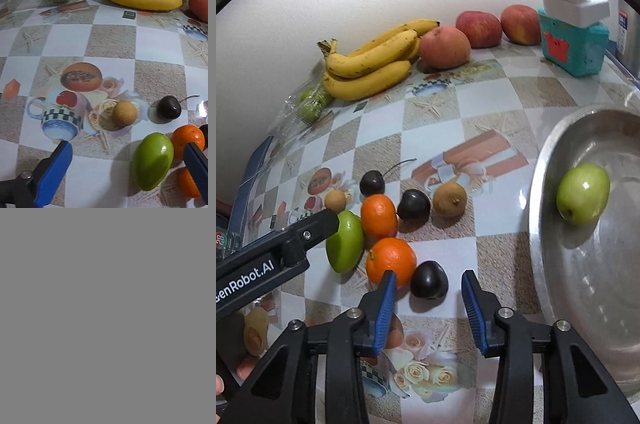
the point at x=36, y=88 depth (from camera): 8 inches.
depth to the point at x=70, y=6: 10 inches.
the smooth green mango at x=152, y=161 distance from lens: 5 inches.
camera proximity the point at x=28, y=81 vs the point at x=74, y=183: The point at x=74, y=183.
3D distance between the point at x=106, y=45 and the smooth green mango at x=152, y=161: 6 inches.
